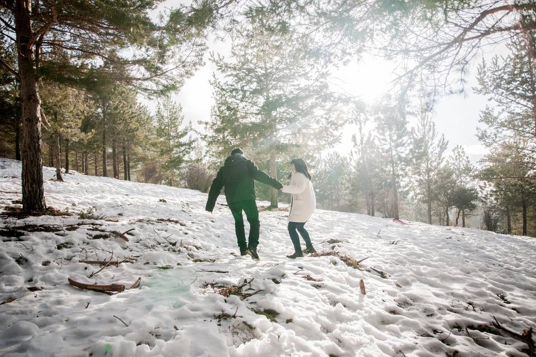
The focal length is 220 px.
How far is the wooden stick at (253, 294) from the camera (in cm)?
247.1
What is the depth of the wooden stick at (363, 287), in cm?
300.6
